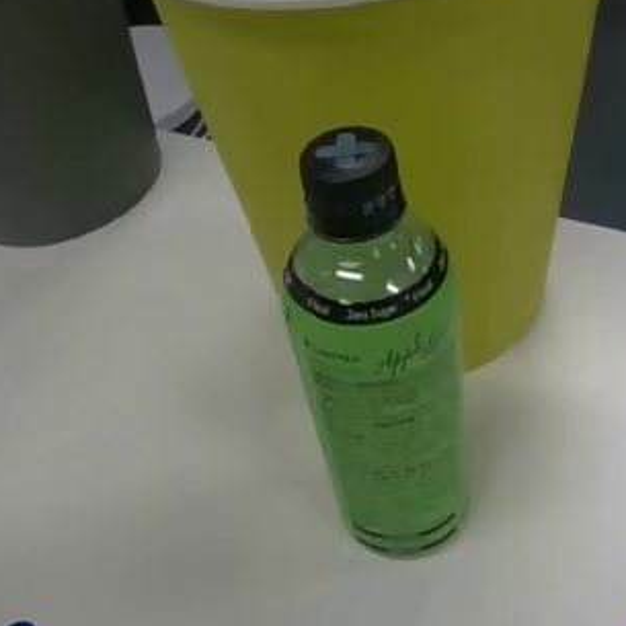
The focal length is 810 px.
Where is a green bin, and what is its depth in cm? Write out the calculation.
Position in the image: (265, 93)
Edges: (155, 1), (580, 96)
Span in pixels = sqrt((580 - 155)^2 + (96 - 1)^2) = 435 px
True span: about 17.9 cm
Distance from the camera = focal length * true span / span in pixels = 810 * 17.9 / 435 = 33.3 cm
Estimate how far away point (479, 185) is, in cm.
34.0
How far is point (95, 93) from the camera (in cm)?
52.3
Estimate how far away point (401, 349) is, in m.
0.268
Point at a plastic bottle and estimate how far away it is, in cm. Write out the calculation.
Position in the image: (380, 401)
Edges: (297, 357), (458, 324)
Span in pixels = sqrt((458 - 297)^2 + (357 - 324)^2) = 164 px
True span: about 5.7 cm
Distance from the camera = focal length * true span / span in pixels = 810 * 5.7 / 164 = 28.2 cm
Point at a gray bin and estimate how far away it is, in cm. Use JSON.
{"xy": [1, 50], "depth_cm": 46.2}
